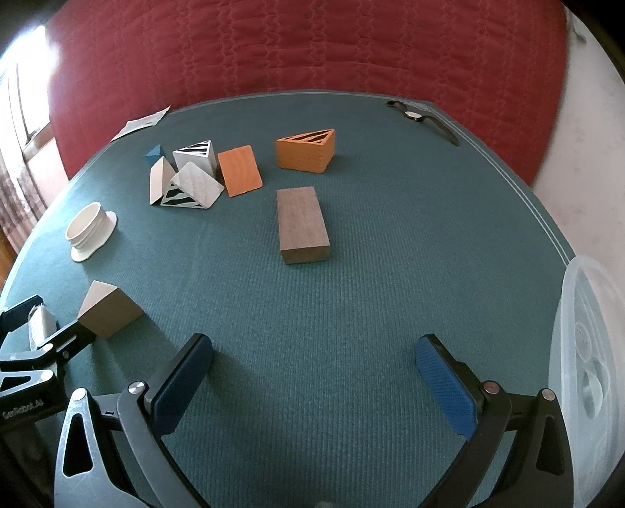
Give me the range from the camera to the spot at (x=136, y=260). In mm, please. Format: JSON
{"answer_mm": 143}

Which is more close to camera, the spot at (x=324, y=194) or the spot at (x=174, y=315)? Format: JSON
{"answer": "spot at (x=174, y=315)"}

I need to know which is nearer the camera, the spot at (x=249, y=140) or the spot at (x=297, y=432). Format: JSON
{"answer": "spot at (x=297, y=432)"}

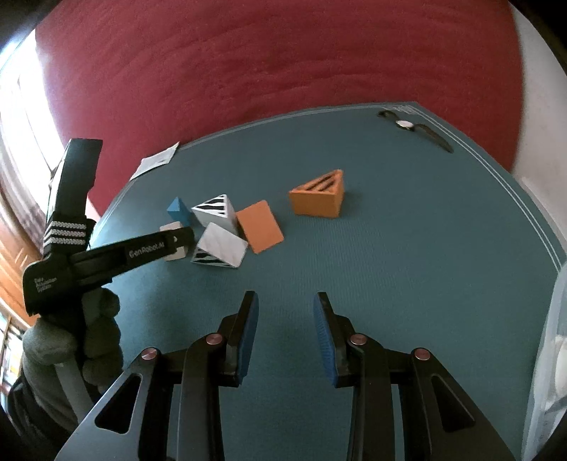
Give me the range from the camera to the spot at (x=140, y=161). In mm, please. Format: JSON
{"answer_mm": 528}

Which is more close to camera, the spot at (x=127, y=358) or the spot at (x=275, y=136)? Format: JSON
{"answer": "spot at (x=127, y=358)"}

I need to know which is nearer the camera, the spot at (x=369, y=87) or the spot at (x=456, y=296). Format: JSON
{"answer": "spot at (x=456, y=296)"}

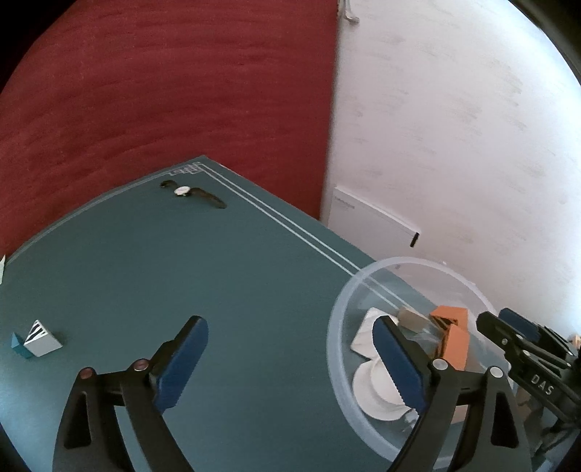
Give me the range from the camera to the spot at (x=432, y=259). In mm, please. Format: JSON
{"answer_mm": 701}

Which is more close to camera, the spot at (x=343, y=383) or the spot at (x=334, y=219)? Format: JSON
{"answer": "spot at (x=343, y=383)"}

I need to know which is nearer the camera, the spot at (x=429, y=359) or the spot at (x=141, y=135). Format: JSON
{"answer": "spot at (x=429, y=359)"}

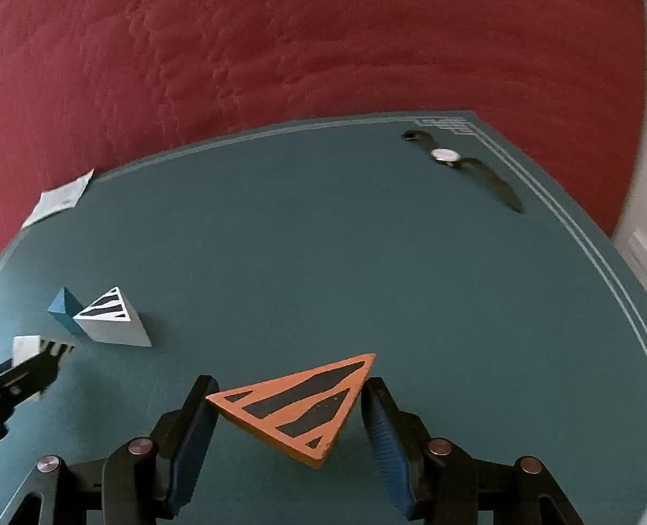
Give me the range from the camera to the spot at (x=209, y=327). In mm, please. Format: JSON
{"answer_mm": 195}

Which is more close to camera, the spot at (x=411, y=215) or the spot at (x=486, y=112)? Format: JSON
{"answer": "spot at (x=411, y=215)"}

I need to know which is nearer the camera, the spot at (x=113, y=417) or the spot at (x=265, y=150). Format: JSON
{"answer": "spot at (x=113, y=417)"}

